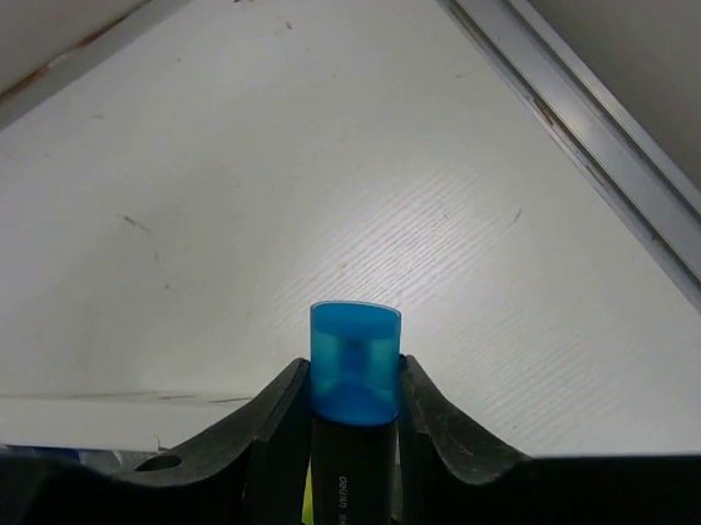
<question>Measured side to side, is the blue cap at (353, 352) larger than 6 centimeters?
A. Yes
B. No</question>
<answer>B</answer>
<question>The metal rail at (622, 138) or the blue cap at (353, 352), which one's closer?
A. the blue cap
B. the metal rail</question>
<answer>A</answer>
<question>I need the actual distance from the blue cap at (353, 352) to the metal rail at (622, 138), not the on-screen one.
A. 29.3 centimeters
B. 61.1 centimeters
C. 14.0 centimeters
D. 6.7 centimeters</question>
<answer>A</answer>
